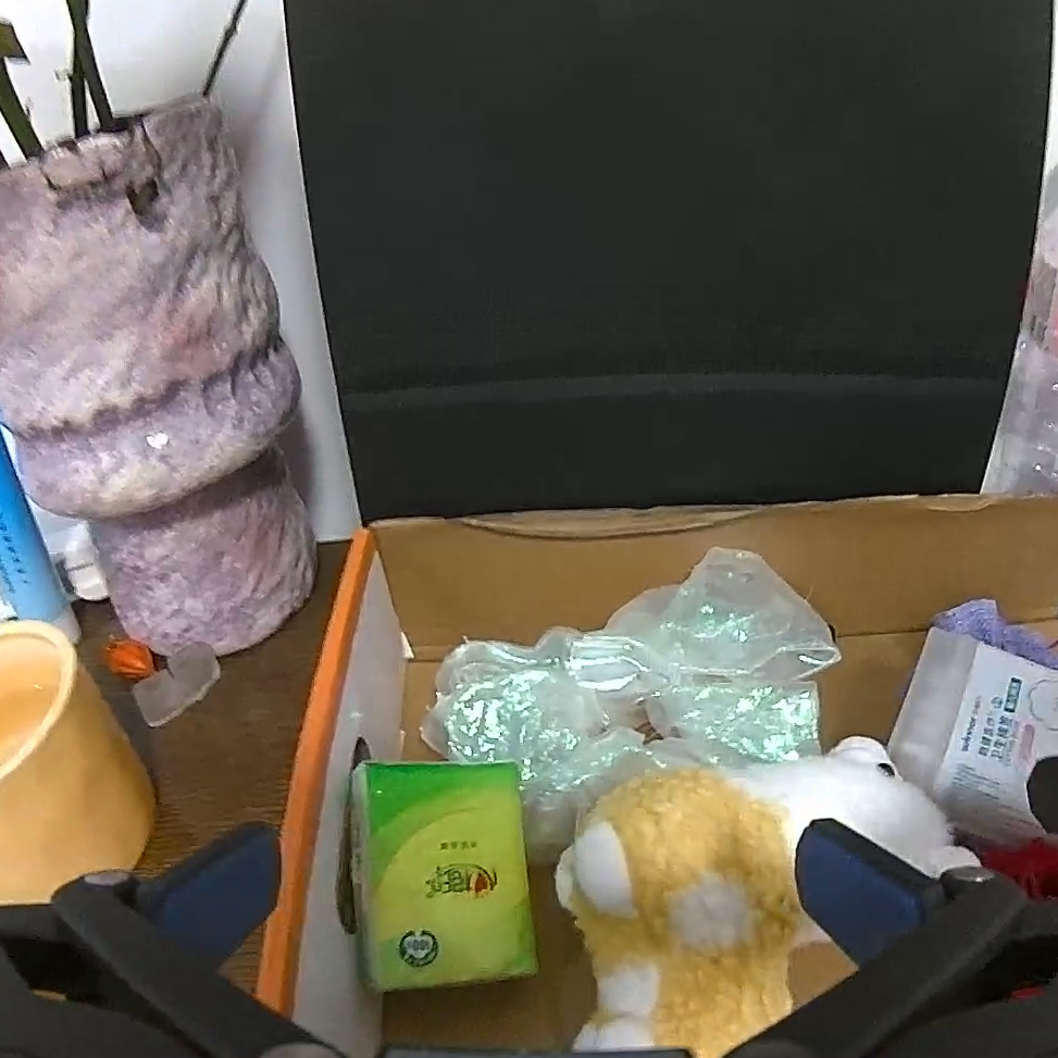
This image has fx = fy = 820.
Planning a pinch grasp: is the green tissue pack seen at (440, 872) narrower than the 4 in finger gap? yes
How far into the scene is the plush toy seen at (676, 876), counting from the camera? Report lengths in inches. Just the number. 7
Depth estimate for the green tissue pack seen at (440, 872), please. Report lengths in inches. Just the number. 9
